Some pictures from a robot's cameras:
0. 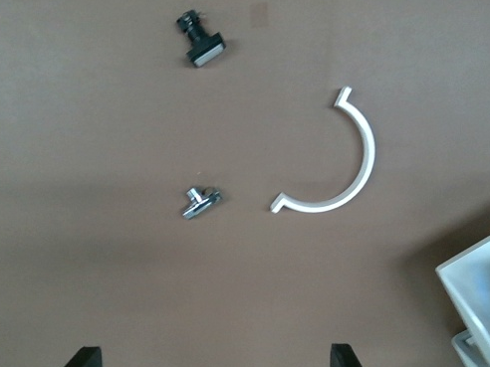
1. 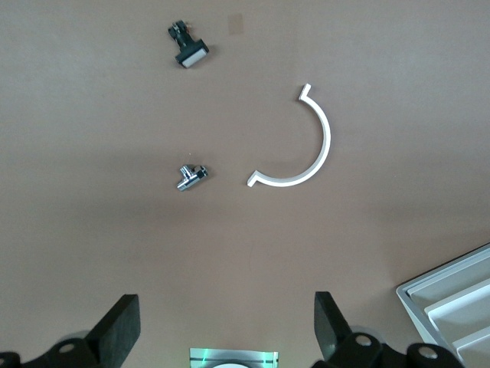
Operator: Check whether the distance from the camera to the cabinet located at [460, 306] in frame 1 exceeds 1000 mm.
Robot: no
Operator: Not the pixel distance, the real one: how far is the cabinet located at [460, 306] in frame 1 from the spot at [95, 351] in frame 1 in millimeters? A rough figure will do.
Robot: 575 mm
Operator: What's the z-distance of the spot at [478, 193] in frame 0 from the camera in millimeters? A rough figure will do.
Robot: 561 mm
